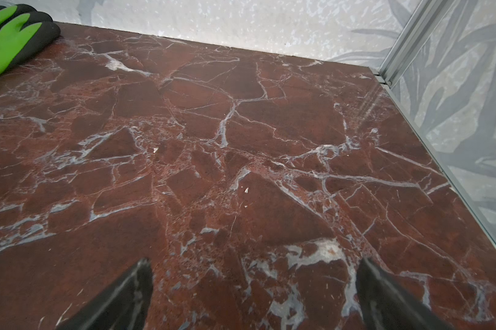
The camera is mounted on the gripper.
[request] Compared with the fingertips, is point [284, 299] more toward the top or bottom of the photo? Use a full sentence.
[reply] Point [284, 299] is nearer the bottom of the photo than the fingertips.
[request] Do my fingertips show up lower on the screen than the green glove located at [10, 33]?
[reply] Yes.
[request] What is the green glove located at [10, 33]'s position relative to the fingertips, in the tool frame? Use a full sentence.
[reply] In gripper coordinates, the offset from the fingertips to the green glove located at [10, 33] is 32.3 cm to the left, 9.4 cm up and 24.2 cm forward.
